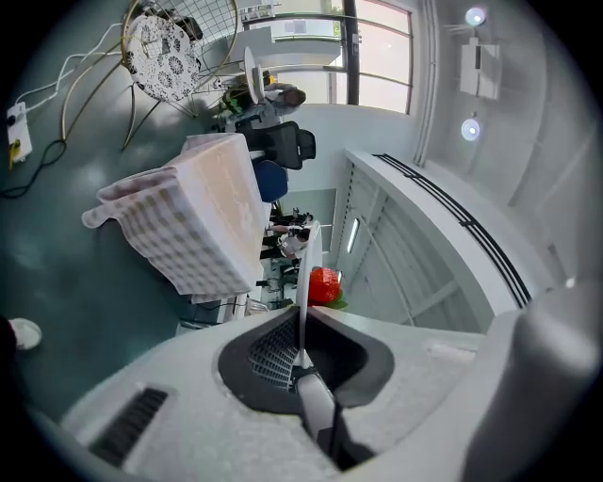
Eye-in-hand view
When you look at this picture and think about how far things are from the camera, which would you say is nearer, the point at <203, 139> or the point at <181, 216>? -> The point at <181, 216>
Compute the depth of the point at <367, 184> in camera coordinates. -> 309.1cm
Which is further off, the point at <195, 297> or the point at <266, 182>? -> The point at <266, 182>
How far is the point at <359, 183> from me, looking through this camera? -> 354.8cm
Where along the depth axis is the point at <260, 137>, counting from the camera? -> 119.0cm
Length of the straight line joining the point at <203, 139> and the point at <266, 182>? -> 82.2cm
